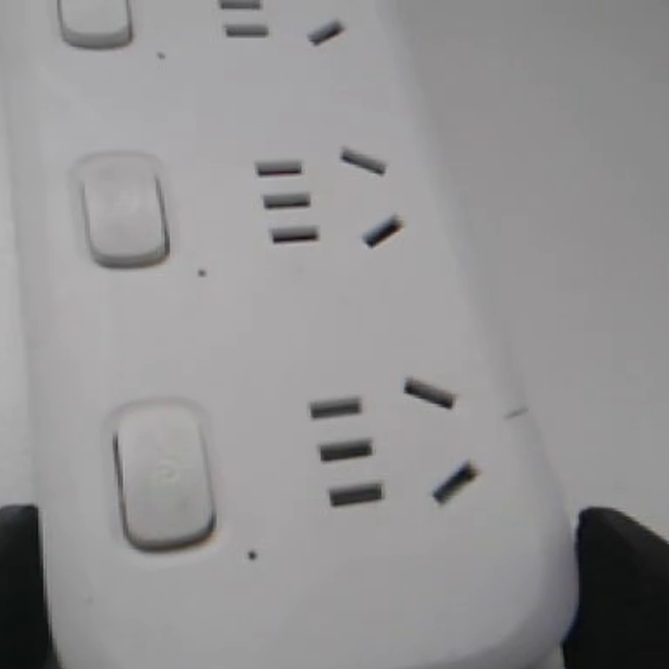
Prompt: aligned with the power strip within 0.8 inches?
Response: no

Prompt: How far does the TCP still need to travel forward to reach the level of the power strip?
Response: Approx. 0.8 inches.

